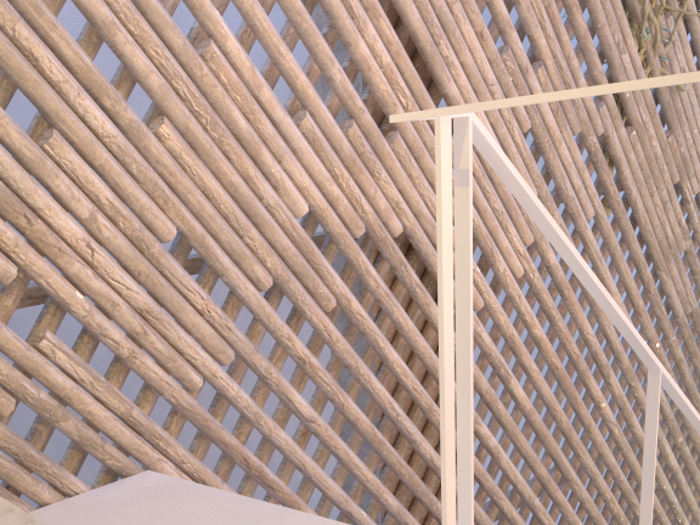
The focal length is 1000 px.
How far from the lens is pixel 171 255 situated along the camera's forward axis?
171cm

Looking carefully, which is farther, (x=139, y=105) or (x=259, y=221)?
(x=139, y=105)

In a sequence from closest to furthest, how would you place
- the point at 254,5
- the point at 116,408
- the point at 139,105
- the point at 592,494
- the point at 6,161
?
1. the point at 6,161
2. the point at 116,408
3. the point at 254,5
4. the point at 592,494
5. the point at 139,105

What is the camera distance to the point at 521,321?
263cm

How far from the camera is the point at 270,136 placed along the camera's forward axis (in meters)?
1.89

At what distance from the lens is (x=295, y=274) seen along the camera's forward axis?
1955 mm

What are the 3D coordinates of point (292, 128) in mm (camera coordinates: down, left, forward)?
(-218, 105, 1925)

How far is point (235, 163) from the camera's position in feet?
5.98

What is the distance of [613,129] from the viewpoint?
2.88 meters

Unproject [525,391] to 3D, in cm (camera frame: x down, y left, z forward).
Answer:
(34, -47, 275)

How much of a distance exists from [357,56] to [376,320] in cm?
52

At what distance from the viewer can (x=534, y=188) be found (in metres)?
2.58

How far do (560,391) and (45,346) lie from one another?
1.76 meters

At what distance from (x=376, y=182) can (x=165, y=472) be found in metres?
0.76

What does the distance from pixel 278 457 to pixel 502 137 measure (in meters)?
1.93

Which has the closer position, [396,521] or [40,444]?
[40,444]

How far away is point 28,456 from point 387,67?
3.49 ft

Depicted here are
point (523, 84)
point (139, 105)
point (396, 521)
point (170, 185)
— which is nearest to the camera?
point (170, 185)

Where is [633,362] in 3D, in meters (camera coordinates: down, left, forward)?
(0.31, -0.87, 3.24)

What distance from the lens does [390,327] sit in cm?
232

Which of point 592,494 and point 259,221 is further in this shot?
point 592,494

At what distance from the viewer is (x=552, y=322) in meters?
2.73

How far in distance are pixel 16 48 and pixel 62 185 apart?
18 centimetres
